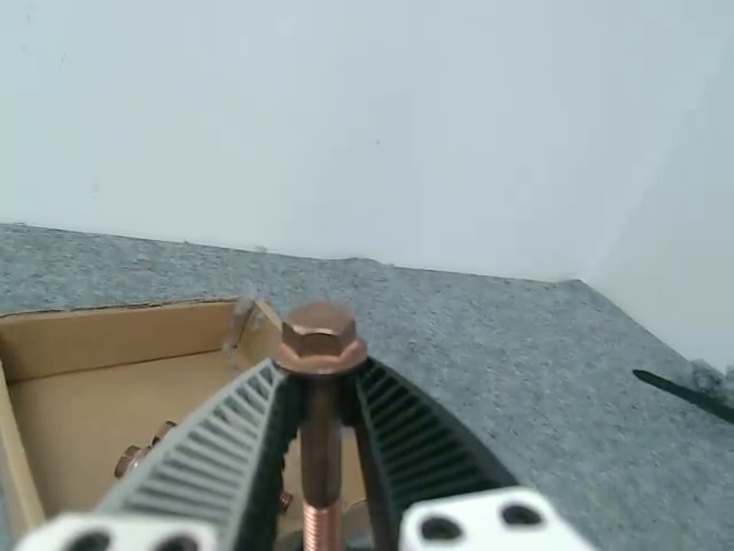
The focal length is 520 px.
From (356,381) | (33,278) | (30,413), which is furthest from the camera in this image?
(33,278)

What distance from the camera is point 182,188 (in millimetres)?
487

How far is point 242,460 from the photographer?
0.283 feet

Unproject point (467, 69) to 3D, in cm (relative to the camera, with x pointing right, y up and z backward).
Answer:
(10.8, 22.5, -55.1)

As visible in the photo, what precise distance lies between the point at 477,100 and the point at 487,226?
0.589ft

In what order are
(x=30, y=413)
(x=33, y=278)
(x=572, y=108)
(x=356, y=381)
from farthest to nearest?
(x=572, y=108) → (x=33, y=278) → (x=30, y=413) → (x=356, y=381)

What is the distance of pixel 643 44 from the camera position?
24.78 inches

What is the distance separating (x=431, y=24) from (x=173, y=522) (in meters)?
0.53

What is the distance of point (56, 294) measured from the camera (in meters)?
0.39

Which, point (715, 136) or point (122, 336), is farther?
point (715, 136)

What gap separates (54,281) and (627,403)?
1.729 feet

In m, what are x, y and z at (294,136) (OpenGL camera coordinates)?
(-0.071, 0.143, -0.511)

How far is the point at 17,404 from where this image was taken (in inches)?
11.28

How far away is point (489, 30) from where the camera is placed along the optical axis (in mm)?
535

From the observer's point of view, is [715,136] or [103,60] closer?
[103,60]

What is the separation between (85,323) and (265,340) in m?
0.11

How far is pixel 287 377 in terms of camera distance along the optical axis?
0.11m

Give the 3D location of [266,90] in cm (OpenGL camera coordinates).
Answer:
(-9.0, 17.4, -47.2)

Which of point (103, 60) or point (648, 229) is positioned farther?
point (648, 229)

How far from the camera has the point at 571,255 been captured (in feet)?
2.65

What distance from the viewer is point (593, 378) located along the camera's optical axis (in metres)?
0.54

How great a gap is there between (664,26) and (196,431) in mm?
741

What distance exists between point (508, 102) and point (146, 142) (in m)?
0.39
